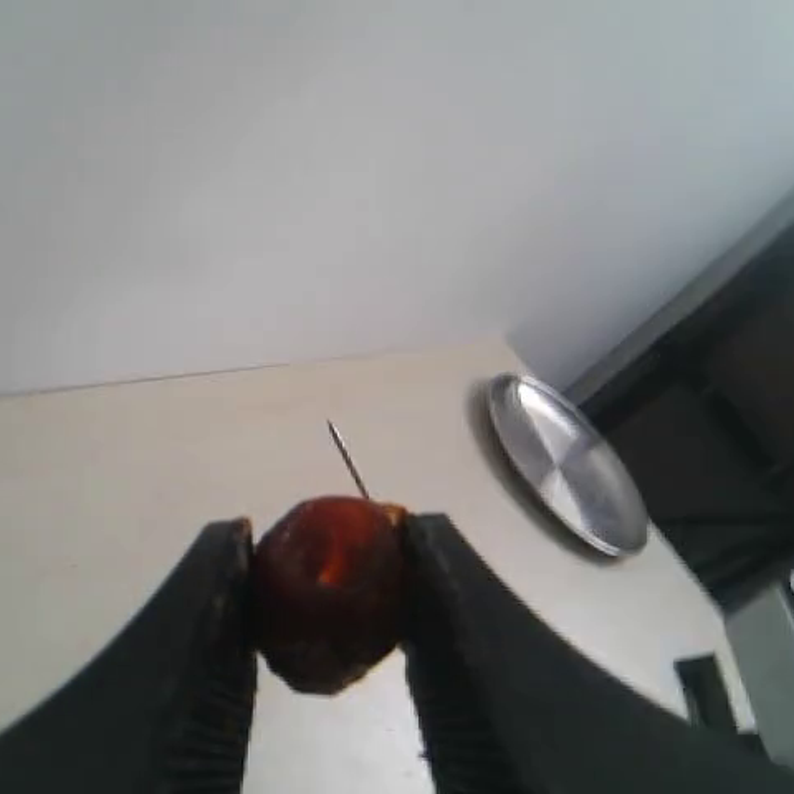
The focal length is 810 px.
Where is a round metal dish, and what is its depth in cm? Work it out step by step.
Pixel: (566, 487)
Edge pixels: (495, 378), (637, 550)
Span in pixels = sqrt((637 - 495)^2 + (550 - 378)^2) = 223 px
Physical span ≈ 21.5 cm
Distance = focal length * physical span / span in pixels = 810 * 21.5 / 223 = 78.1 cm
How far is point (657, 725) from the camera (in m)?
0.066
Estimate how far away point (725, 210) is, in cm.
112.2
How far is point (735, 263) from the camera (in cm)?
138.0
